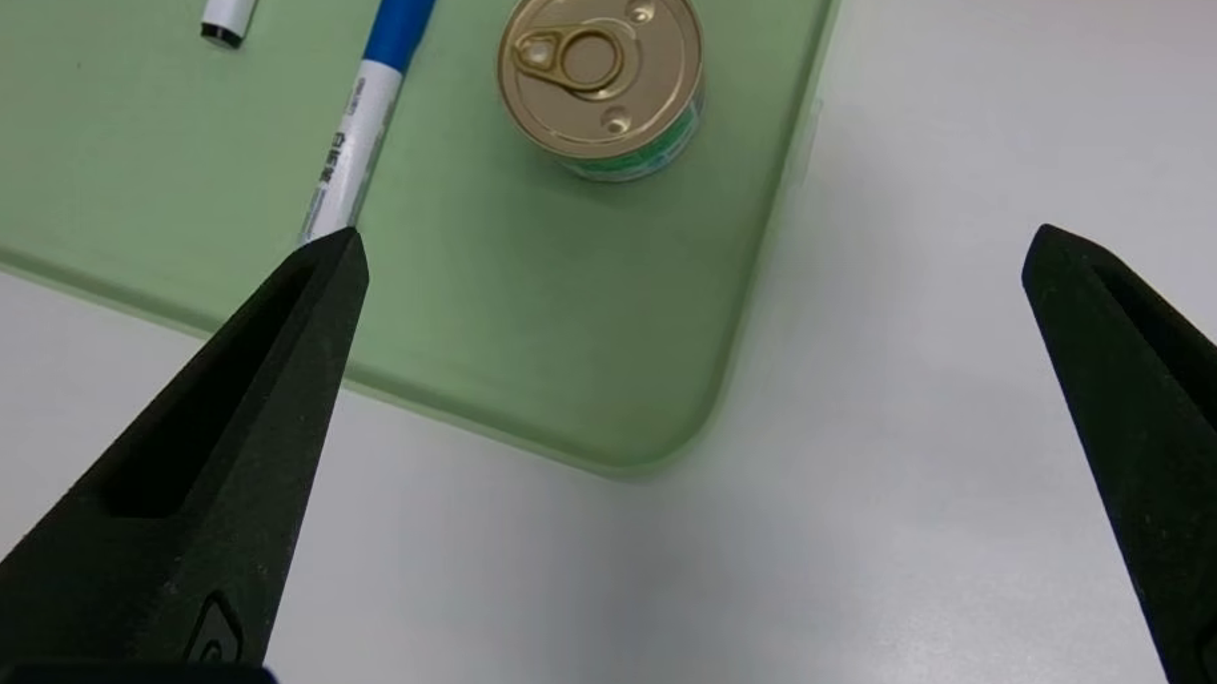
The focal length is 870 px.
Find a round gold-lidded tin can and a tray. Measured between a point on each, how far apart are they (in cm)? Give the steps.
Round gold-lidded tin can: pixel (602, 68), depth ≈ 27.2 cm
Tray: pixel (81, 148), depth ≈ 34.6 cm
Offset in the image plane ≈ 21.2 cm
Depth offset = 34.6 - 27.2 = 7.4 cm
Total distance = √(offset in the image plane² + depth offset²) = √(21.2² + 7.4²) = 22.5 cm
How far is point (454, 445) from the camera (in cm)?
30.0
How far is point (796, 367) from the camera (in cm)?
28.3
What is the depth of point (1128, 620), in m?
0.254
